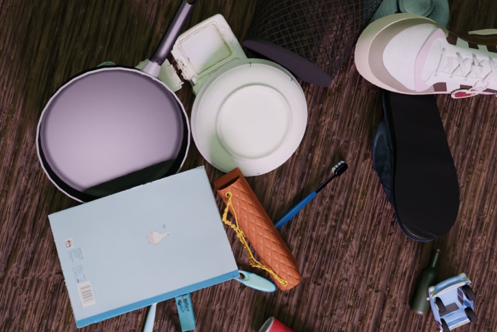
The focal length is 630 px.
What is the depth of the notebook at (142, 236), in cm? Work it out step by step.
Edge pixels: (61, 271), (221, 220)
Actual size parallel to the image plane ~ 25.2 cm
Apparent size = sqrt((221 - 61)**2 + (271 - 220)**2) = 168 px
Distance = focal length * actual size / apparent size = 630 * 25.2 / 168 = 94.5 cm
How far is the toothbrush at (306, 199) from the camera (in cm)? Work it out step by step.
Edge pixels: (275, 226), (346, 162)
Actual size parallel to the image plane ~ 15.0 cm
Apparent size = sqrt((346 - 275)**2 + (226 - 162)**2) = 96 px
Distance = focal length * actual size / apparent size = 630 * 15.0 / 96 = 98.4 cm
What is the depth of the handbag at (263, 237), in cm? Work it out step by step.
Edge pixels: (220, 177), (290, 289)
Actual size parallel to the image plane ~ 19.5 cm
Apparent size = sqrt((290 - 220)**2 + (289 - 177)**2) = 132 px
Distance = focal length * actual size / apparent size = 630 * 19.5 / 132 = 93.1 cm
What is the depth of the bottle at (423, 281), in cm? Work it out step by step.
Edge pixels: (434, 248), (418, 314)
Actual size parallel to the image plane ~ 10.5 cm
Apparent size = sqrt((434 - 418)**2 + (314 - 248)**2) = 68 px
Distance = focal length * actual size / apparent size = 630 * 10.5 / 68 = 97.3 cm
